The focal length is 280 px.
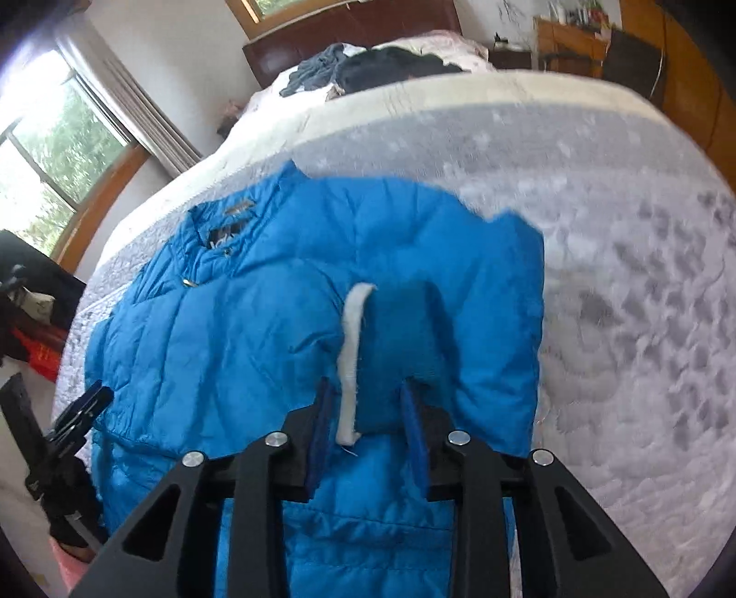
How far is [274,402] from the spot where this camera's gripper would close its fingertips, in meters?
0.048

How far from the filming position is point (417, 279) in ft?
0.440

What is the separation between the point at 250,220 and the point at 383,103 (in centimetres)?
26.5

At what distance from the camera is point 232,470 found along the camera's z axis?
65mm

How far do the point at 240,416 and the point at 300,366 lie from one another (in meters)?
0.048

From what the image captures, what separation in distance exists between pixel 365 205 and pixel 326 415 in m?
0.154

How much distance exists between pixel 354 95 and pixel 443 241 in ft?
1.380

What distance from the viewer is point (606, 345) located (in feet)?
0.413

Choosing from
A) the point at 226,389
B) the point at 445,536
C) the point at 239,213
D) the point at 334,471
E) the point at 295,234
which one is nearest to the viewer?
the point at 445,536

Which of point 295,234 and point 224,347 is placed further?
point 295,234

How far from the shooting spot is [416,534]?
0.097 metres

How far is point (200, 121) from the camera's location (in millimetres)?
1734

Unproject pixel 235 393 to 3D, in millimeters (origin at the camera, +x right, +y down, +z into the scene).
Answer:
(-73, 44, 141)

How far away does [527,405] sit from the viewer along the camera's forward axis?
0.100 m

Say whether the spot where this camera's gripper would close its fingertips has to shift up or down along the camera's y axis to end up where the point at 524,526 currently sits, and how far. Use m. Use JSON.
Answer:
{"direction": "down", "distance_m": 0.018}

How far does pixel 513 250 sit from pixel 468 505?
0.113 meters

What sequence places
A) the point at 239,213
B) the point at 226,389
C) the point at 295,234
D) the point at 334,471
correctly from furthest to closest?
the point at 239,213 > the point at 295,234 > the point at 226,389 > the point at 334,471

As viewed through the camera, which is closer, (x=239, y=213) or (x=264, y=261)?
(x=264, y=261)

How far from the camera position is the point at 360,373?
120 millimetres

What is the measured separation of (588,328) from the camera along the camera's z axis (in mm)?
135

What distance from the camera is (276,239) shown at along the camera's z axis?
21.9 centimetres

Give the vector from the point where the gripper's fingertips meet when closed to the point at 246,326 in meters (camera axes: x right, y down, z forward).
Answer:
(-0.073, -0.029, 0.027)

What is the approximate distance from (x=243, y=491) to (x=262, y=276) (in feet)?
0.480

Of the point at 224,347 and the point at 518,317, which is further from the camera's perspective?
the point at 224,347

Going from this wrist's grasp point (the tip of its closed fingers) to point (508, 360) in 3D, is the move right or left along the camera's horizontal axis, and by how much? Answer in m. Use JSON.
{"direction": "right", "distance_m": 0.056}

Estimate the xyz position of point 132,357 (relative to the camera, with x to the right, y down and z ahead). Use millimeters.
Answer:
(-219, 40, 193)

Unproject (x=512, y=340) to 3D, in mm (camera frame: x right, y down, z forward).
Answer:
(60, 11, 106)
